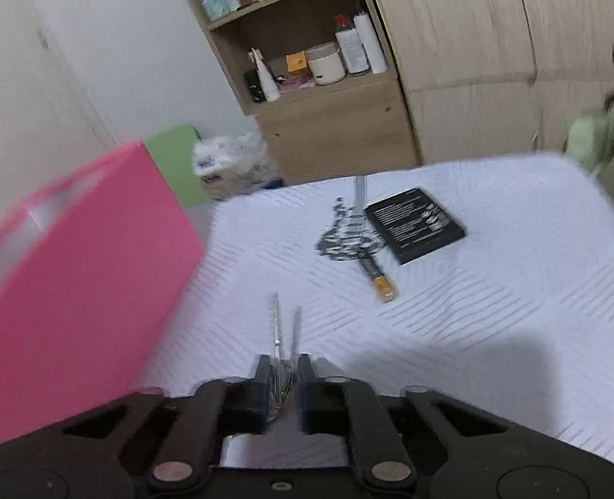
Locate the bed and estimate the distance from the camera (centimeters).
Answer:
(509, 295), 17.1 centimeters

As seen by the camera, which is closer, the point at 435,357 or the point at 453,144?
the point at 435,357

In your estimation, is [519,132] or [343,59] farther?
[343,59]

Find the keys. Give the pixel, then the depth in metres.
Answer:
[277, 343], 0.196 metres

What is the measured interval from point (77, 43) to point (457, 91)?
159.6cm

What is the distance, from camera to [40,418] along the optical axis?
0.14m

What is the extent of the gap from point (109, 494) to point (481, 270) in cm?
19.8

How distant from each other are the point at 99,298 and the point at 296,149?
103.8 centimetres

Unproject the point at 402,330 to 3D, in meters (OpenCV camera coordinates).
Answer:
(0.048, 0.040, 0.177)

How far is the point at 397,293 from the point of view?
0.651ft

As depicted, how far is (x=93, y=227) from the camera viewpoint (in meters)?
0.20

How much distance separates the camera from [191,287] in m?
0.27

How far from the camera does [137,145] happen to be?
0.24 m

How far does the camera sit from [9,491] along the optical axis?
0.116 feet

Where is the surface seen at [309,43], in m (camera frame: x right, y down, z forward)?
(0.021, -0.727, 1.164)

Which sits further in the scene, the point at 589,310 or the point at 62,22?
the point at 62,22

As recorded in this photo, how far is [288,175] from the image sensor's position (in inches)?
48.82

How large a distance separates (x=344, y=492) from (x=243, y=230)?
267 millimetres

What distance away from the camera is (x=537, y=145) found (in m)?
0.92
